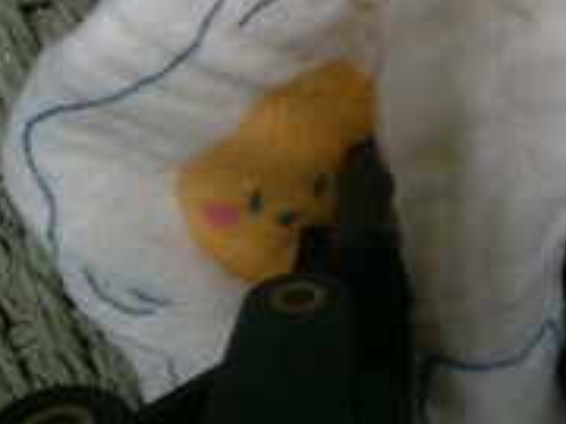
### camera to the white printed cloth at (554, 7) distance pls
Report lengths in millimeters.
Approx. 62 millimeters.

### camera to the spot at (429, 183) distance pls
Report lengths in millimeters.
Approx. 75 millimeters.

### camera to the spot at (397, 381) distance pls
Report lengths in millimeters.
Approx. 82 millimeters.

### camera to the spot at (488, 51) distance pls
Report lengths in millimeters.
Approx. 66 millimeters.

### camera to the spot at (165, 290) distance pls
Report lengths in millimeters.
Approx. 94 millimeters.

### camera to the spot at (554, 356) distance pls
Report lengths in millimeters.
Approx. 77 millimeters.

